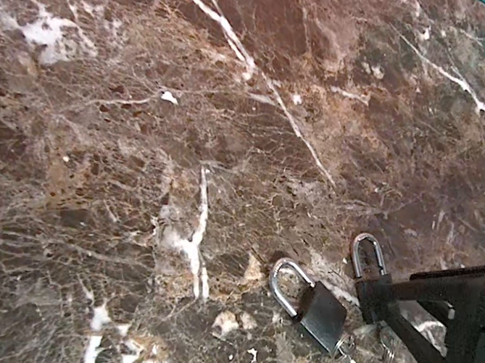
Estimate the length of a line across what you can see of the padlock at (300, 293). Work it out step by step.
Real size ≈ 5.9 cm
Edges: (273, 265), (342, 336)
Size in the image = sqrt((342 - 273)^2 + (336 - 265)^2) = 99 px
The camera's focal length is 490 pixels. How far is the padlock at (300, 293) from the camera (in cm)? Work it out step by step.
Depth = focal length * real size / size in the image = 490 * 5.9 / 99 = 29.2 cm
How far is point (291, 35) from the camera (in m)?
0.354
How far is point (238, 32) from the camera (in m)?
0.319
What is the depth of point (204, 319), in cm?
25.9
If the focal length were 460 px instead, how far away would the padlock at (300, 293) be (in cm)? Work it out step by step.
Depth = focal length * real size / size in the image = 460 * 5.9 / 99 = 27.4 cm
